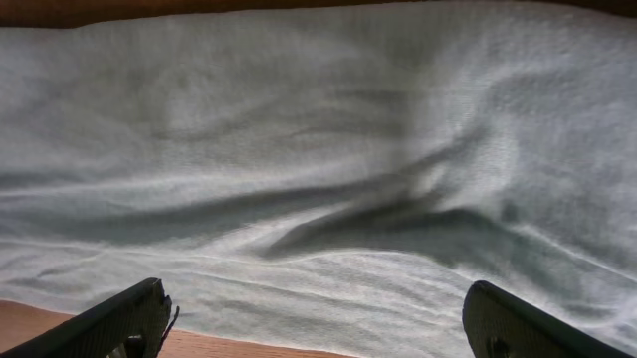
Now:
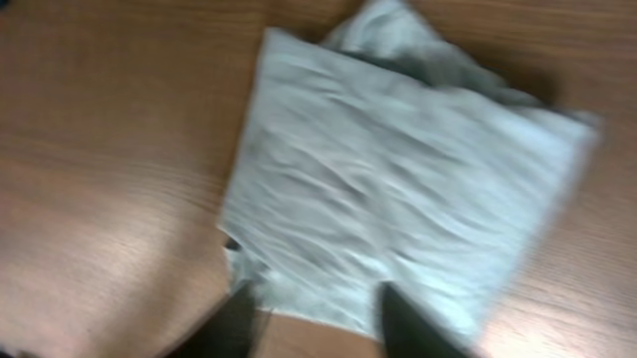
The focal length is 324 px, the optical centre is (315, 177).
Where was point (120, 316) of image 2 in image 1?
out of view
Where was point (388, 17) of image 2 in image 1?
out of view
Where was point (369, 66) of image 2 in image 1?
out of view
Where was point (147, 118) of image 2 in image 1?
out of view
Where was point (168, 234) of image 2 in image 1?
out of view
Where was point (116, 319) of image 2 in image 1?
out of view
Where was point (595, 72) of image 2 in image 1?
out of view
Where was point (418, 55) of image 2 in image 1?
out of view
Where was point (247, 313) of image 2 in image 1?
on the gripper
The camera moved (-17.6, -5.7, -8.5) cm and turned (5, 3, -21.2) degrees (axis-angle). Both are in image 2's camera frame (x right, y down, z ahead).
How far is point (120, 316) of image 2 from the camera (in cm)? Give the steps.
In image 1: out of view, so can't triangulate
Depth ≈ 37.6 cm
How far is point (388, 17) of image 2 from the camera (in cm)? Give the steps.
In image 1: out of view, so can't triangulate
Depth ≈ 20.5 cm
